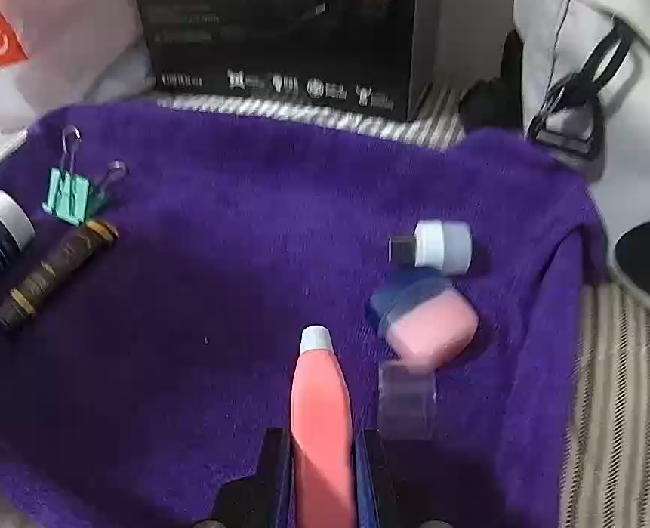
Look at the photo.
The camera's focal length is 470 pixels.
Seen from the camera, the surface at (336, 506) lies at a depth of 3.9 in.
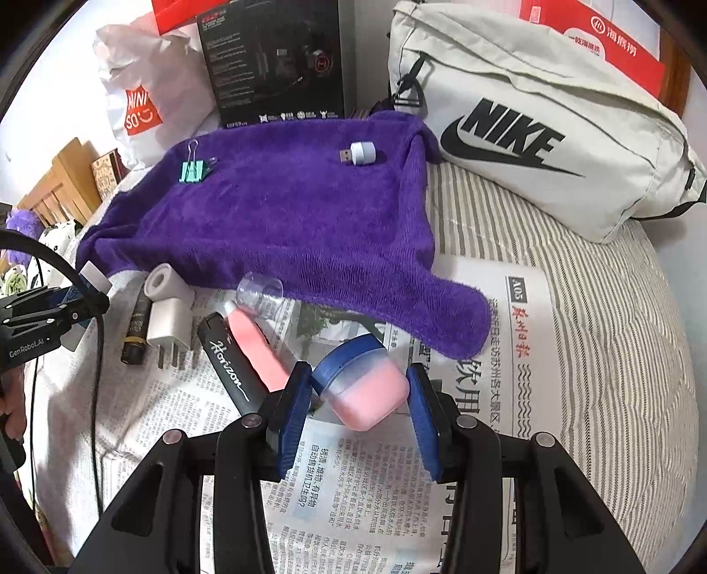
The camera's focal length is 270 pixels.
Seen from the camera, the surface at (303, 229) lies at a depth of 8.1 in.
